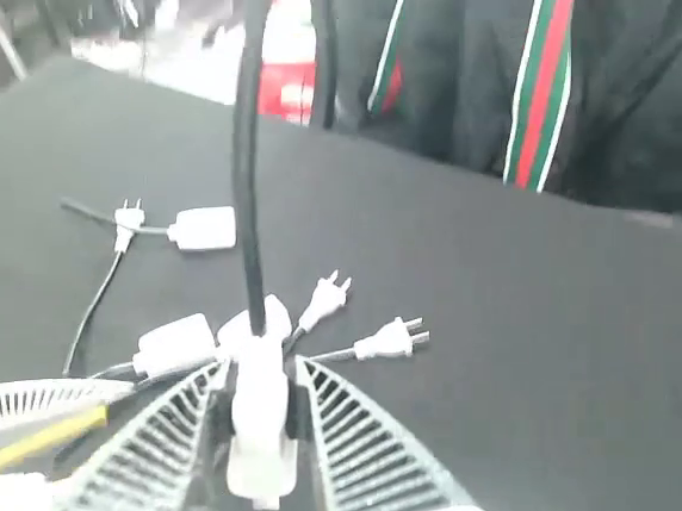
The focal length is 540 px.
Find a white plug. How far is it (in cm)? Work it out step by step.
Position in the image: (394, 340)
Opposite edges: (358, 341), (428, 334)
Apparent size = sqrt((428 - 358)^2 + (341 - 334)^2) = 70 px
True size ≈ 4.9 cm
Distance from the camera = focal length * true size / apparent size = 540 * 4.9 / 70 = 37.8 cm
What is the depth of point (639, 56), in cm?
46.4
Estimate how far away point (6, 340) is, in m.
0.405
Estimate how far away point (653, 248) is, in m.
0.405
